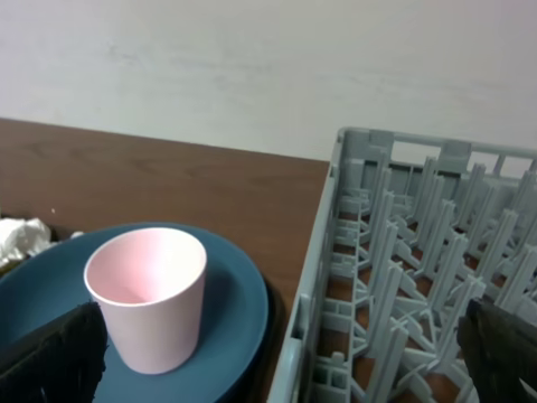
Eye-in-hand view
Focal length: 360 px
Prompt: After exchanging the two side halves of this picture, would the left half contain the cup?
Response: No

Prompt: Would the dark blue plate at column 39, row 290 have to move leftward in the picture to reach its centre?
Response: No

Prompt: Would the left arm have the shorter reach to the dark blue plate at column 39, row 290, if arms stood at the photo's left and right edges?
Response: Yes

